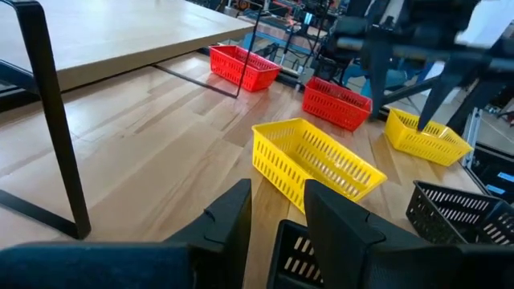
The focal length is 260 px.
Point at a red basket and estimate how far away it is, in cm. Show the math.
Pixel: (332, 103)
Edges: (305, 91), (366, 117)
Apparent size = √((366 − 305)² + (117 − 91)²) = 66 px
Real size ≈ 14.0 cm
Depth = focal length × real size ÷ apparent size = 260 × 14.0 ÷ 66 = 55.2 cm
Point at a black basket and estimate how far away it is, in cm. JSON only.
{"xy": [455, 217], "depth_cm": 38.0}
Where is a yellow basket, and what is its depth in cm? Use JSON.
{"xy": [318, 160], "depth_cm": 38.7}
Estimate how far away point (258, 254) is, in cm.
25.0
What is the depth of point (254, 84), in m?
0.583
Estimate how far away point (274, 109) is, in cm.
54.9
